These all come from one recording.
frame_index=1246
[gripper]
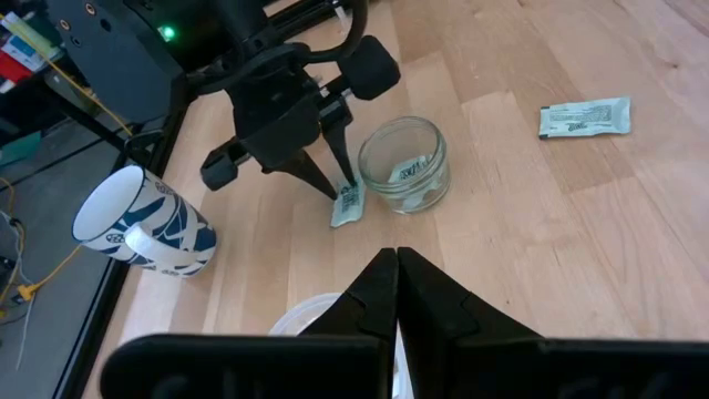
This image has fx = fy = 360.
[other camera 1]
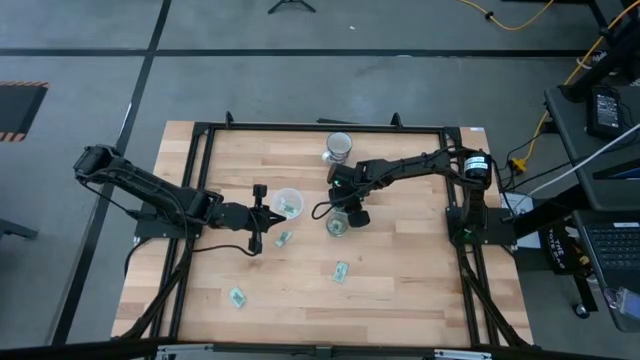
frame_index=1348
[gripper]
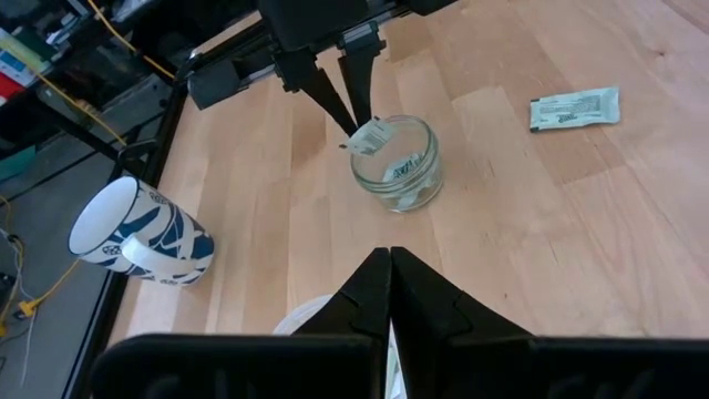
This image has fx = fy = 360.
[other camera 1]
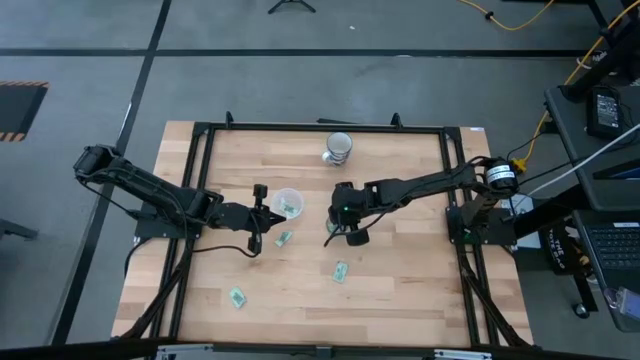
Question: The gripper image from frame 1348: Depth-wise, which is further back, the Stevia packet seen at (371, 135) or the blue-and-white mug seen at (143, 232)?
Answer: the blue-and-white mug

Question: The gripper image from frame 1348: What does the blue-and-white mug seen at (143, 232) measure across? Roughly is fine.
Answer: approximately 8 centimeters

